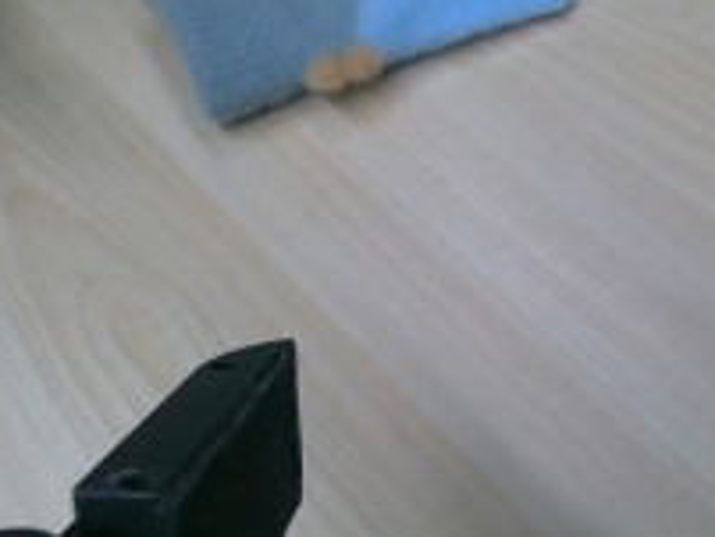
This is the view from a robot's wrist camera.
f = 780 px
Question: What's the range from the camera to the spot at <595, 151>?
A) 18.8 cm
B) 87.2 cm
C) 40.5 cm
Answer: A

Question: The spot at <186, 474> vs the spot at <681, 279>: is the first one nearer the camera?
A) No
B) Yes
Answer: B

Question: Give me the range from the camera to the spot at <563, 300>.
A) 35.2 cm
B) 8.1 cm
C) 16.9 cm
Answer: C

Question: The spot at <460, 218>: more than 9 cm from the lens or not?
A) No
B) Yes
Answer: B

